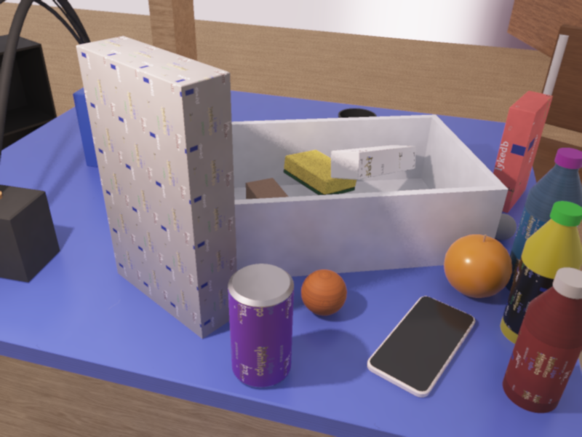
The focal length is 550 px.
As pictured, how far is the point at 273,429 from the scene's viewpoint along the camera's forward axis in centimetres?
146.1

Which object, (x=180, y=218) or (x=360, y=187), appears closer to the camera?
(x=180, y=218)

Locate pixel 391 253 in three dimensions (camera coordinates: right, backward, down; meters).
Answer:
(0.138, -0.754, 0.048)

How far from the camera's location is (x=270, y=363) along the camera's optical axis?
22.29 inches

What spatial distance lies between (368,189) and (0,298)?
0.586 metres

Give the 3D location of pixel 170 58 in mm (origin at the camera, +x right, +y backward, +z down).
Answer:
(-121, -549, -160)

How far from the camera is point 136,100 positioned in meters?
0.541

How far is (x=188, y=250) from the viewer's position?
1.923 feet

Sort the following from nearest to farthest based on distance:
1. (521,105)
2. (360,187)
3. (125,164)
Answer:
(125,164) → (521,105) → (360,187)

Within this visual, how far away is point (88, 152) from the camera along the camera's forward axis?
3.241ft

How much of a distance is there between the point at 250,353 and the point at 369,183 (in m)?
0.495

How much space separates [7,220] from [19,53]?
4.766ft

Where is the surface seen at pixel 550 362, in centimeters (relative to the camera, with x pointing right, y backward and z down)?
(25.1, -53.1, 13.9)

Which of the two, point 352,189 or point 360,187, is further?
point 360,187

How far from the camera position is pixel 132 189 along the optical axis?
2.035 feet

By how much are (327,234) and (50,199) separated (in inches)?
19.10

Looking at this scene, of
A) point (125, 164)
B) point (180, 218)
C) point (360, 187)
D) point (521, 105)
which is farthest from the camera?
point (360, 187)

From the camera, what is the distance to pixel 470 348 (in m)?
0.645

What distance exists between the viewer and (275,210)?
2.259 feet

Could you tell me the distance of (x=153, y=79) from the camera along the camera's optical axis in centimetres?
50.5

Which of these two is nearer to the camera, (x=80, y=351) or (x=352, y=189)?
(x=80, y=351)

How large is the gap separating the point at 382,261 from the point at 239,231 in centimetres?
20.6

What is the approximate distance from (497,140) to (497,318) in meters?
0.569
